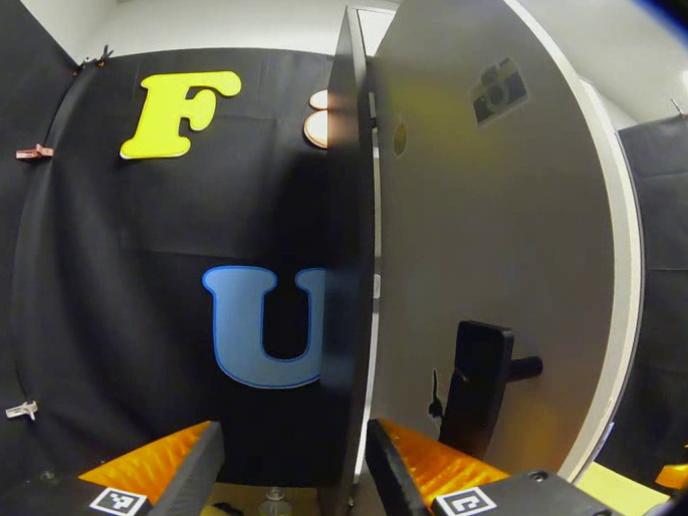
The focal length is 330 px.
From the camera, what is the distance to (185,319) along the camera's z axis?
596 mm

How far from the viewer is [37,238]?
48.6 cm

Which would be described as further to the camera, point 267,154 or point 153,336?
point 267,154

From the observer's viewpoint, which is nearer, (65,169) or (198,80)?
(65,169)

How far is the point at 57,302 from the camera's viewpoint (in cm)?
50.4

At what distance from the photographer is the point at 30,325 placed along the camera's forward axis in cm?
44.4

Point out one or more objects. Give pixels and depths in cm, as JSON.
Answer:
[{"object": "small green-labelled bottle", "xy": [275, 515], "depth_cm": 40.7}]

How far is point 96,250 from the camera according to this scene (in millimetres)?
555

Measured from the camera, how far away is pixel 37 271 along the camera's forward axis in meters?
0.48

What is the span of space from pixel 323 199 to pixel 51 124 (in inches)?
30.74

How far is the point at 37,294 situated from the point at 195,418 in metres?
0.49

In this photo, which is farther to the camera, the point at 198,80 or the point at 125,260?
the point at 198,80

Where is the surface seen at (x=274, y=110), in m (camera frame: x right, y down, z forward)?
(-0.157, -0.419, 0.708)

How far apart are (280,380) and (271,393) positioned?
4.0 cm

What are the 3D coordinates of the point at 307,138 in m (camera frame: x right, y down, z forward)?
(-0.076, -0.322, 0.706)

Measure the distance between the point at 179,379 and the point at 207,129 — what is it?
0.67 m

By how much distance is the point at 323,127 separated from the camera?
70.9 cm

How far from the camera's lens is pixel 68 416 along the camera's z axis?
448mm
